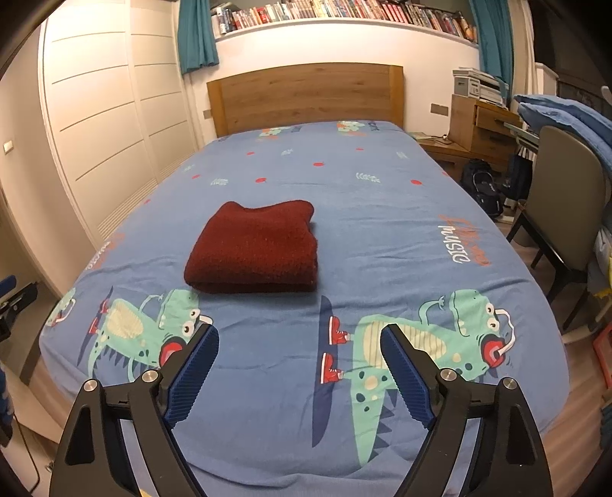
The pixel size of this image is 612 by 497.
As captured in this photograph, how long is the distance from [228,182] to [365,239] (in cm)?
58.5

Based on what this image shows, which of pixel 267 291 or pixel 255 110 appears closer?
pixel 267 291

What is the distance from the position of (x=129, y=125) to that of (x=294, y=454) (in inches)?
67.75

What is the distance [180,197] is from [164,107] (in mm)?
1206

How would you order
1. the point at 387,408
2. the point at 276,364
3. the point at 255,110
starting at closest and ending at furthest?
the point at 387,408 → the point at 276,364 → the point at 255,110

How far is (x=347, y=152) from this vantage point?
3.259 feet

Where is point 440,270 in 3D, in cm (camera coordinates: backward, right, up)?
(-41.2, 27.4, -1.7)

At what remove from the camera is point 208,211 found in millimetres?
670

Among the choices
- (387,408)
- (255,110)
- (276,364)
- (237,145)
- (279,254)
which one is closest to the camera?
(387,408)

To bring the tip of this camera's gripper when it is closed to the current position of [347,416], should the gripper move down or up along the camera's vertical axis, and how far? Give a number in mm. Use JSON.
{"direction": "down", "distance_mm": 166}

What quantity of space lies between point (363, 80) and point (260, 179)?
1.318 meters

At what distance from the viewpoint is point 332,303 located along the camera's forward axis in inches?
15.09

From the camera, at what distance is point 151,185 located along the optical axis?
4.391 ft

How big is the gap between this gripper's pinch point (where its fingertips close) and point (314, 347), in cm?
22.4

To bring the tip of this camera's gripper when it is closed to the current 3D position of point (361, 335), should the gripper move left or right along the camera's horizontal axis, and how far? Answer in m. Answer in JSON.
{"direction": "right", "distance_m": 0.088}

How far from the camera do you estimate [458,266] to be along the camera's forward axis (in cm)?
41.2

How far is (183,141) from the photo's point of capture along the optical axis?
1651 mm

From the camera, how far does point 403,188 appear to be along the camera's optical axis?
694 mm

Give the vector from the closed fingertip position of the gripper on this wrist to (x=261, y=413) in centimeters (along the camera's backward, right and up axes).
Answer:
(-14.0, -5.6, -16.8)

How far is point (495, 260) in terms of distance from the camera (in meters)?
0.412

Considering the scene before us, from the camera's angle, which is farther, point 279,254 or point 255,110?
point 255,110

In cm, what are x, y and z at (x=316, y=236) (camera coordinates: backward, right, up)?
(-52.6, 3.2, 5.6)

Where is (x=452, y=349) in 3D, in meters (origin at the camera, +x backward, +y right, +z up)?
(-0.294, 0.232, -0.135)

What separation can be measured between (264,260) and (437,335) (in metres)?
0.302

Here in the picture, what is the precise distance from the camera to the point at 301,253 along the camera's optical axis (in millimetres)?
362

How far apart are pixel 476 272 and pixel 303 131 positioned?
4.460ft
